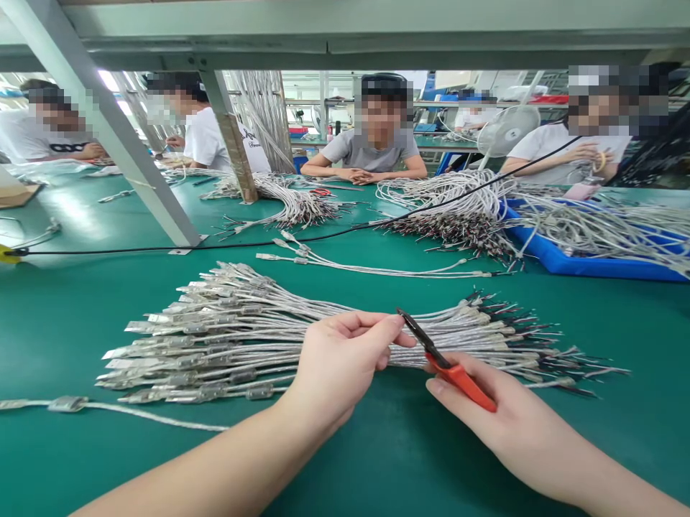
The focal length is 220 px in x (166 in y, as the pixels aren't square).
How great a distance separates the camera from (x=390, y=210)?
72.2 cm

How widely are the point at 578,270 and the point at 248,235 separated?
2.358 feet

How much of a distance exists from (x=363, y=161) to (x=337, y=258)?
2.672ft

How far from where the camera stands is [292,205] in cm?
67.5

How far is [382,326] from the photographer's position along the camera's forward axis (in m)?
0.20

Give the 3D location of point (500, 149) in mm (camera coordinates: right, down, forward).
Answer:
(1316, -1230, 1898)

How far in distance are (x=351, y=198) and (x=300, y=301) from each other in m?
0.61

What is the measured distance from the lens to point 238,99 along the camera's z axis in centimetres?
150.9

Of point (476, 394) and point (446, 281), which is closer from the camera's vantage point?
point (476, 394)

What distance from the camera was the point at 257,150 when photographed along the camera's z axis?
1.25 meters

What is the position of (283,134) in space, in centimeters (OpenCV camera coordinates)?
(-46.8, -125.1, 164.7)

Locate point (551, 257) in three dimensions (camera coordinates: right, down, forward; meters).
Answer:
(0.427, -0.004, 0.476)

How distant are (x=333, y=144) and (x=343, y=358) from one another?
3.742ft

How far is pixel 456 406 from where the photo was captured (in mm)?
188

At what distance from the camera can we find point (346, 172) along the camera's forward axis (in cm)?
95.8

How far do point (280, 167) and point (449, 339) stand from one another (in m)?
2.17

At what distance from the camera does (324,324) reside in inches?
8.28

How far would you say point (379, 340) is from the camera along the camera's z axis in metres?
0.19

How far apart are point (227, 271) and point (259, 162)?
48.47 inches
